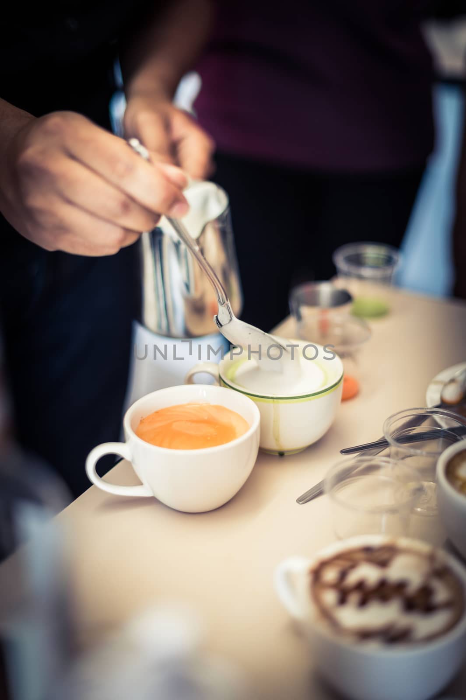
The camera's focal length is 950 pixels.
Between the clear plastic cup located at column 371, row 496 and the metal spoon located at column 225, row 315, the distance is 15.8 centimetres.
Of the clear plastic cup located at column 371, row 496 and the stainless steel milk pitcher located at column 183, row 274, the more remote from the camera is the stainless steel milk pitcher.
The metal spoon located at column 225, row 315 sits 65.6 centimetres from the camera.
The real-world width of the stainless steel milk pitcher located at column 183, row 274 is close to 8.0 centimetres.
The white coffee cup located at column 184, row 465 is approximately 10.7 centimetres in width.
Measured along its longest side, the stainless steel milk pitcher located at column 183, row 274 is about 12.4 centimetres.
